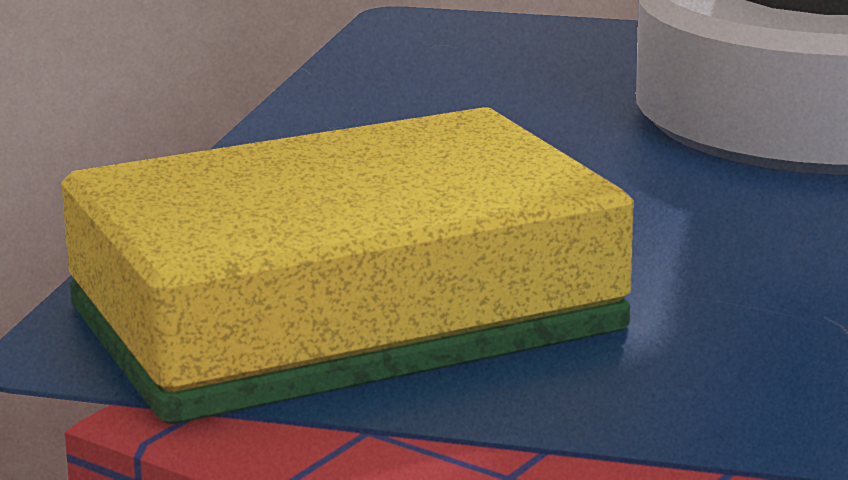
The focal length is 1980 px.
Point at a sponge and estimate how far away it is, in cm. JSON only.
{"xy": [342, 259], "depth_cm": 36.2}
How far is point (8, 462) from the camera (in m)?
0.689
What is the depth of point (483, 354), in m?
0.382
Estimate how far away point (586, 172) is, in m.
0.396
